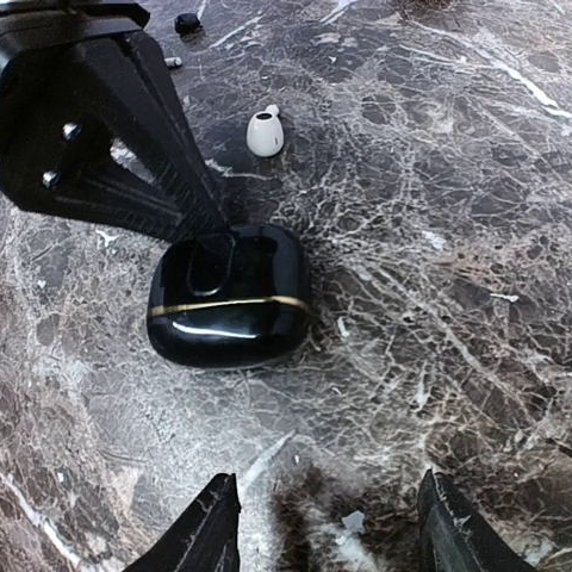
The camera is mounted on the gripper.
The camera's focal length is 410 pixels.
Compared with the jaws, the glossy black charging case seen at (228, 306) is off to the left.
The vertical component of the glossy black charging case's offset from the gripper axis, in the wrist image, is 0.04 meters up.
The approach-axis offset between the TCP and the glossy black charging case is 0.03 meters.
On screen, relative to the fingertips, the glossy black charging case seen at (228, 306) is higher.
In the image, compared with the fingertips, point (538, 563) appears lower.
